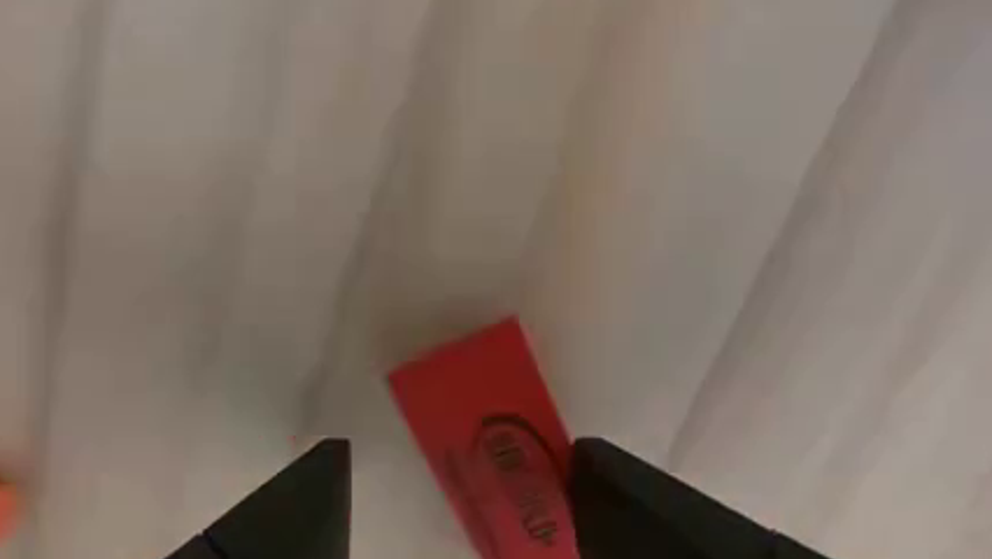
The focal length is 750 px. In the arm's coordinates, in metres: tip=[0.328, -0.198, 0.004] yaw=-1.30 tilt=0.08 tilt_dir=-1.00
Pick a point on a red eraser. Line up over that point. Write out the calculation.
Red eraser: pixel (471, 394)
Going straight down, the gripper lands at: (473, 456)
Error right in the picture ≈ 0.000 m
Error up in the picture ≈ 0.009 m
Picture right, in the arm's axes = (cos(yaw), sin(yaw)) = (cos(-1.30), sin(-1.30)) = (0.267, -0.964)
Picture up, in the arm's axes = (-sin(yaw), cos(yaw)) = (0.964, 0.267)
Move = error right × picture right + error up × picture up = 0.000 × (0.267, -0.964) + 0.009 × (0.964, 0.267) = (0.009, 0.002) m
Goal = tip + move = (0.328, -0.198) + (0.009, 0.002) = (0.337, -0.196) m
Distance to move = √(0.009² + 0.002²) = 0.009 m
Lined up before moving (within 0.02 m)? 0.009 < 0.02, so yes
